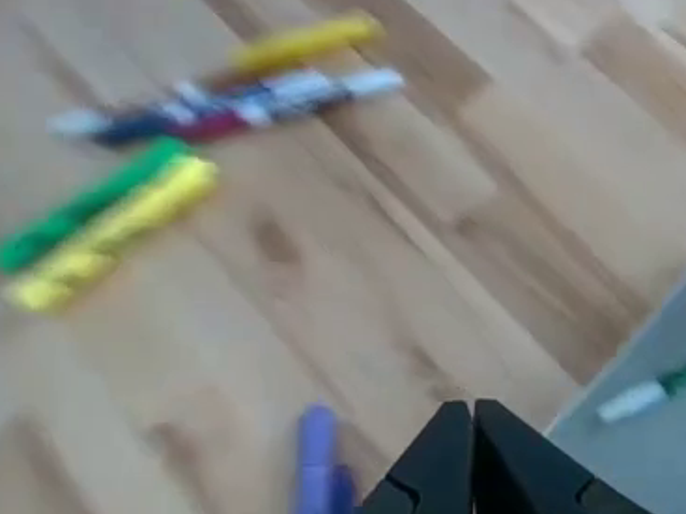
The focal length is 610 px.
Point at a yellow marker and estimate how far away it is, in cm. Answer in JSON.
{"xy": [81, 262], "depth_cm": 32.0}
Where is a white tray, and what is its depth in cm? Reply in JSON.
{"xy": [671, 456], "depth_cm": 27.5}
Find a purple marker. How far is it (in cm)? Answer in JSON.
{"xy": [318, 421], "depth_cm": 28.6}
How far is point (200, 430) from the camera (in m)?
0.304
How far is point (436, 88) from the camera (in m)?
0.344
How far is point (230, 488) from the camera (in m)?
0.295
